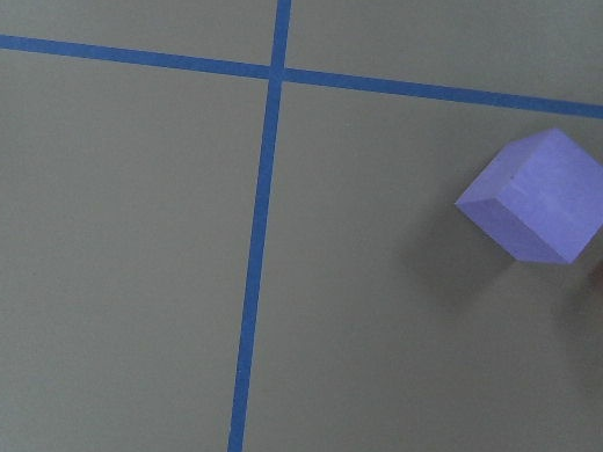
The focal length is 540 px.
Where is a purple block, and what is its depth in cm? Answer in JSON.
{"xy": [539, 197], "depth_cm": 32.4}
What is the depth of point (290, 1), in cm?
38.9
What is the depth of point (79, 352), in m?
0.373
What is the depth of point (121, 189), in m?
0.379
